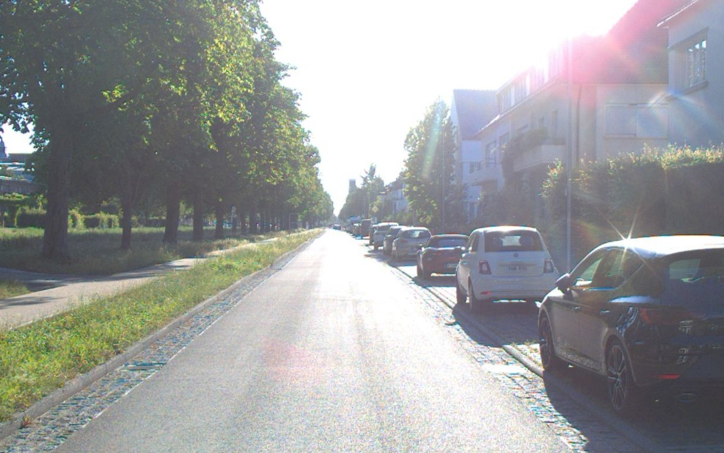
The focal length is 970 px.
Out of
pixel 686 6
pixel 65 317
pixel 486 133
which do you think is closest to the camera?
pixel 65 317

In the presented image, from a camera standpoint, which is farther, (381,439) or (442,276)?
(442,276)

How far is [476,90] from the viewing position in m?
78.7

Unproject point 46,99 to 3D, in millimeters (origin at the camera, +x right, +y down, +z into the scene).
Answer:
(-8772, -3361, 26823)

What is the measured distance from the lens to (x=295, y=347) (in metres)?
12.6

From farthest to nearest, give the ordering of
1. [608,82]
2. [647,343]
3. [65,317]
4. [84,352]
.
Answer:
[608,82], [65,317], [84,352], [647,343]

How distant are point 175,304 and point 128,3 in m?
10.4

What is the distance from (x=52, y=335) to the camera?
12146 millimetres

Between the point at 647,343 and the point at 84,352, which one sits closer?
the point at 647,343

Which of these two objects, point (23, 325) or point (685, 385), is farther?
point (23, 325)

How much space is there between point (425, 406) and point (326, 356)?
10.8 ft

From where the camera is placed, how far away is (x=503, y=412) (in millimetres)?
8431

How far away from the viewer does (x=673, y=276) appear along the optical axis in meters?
7.83

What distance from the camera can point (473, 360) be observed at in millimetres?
11613

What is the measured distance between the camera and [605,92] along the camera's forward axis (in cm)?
4075

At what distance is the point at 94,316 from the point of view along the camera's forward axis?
46.5 ft

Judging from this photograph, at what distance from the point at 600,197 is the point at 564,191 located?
386cm

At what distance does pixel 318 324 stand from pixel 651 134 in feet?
95.2

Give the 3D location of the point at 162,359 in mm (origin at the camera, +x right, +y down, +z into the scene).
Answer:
(-2417, 1536, 11652)

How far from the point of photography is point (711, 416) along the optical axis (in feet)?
25.6

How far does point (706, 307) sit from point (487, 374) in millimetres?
3390

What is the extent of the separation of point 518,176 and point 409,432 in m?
41.4

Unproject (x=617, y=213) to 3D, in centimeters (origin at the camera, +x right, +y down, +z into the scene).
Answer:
(621, -29, 2352)
